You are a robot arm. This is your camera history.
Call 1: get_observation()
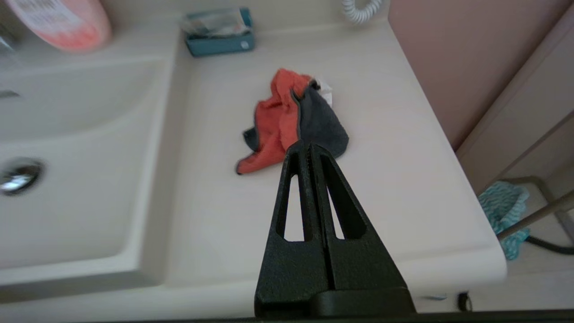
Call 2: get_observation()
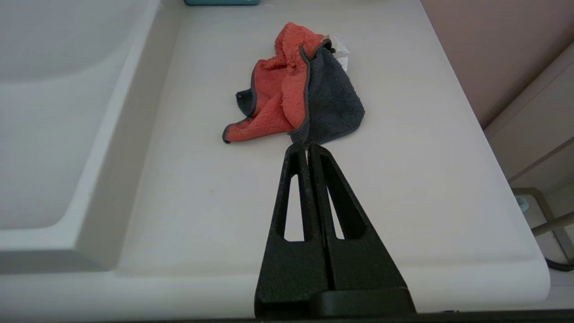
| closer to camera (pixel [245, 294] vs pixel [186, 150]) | pixel [245, 294] |
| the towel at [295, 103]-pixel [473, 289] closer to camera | pixel [473, 289] |
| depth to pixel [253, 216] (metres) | 0.283 |
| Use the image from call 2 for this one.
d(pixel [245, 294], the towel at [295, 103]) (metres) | 0.194 |
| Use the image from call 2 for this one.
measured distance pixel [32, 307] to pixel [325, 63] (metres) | 0.370 |
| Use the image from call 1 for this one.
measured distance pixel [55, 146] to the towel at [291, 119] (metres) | 0.447 |
